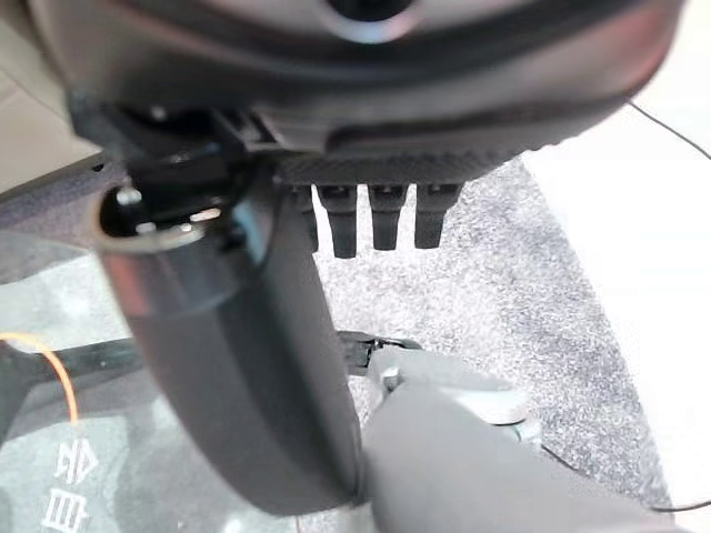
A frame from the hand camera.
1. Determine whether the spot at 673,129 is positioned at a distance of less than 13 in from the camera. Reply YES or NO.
NO.
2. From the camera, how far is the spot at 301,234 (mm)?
70 mm.
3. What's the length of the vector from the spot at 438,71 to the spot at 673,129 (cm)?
77.1 cm.
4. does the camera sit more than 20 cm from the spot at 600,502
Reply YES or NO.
NO.
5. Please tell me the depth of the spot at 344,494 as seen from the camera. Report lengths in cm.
9.5 cm.
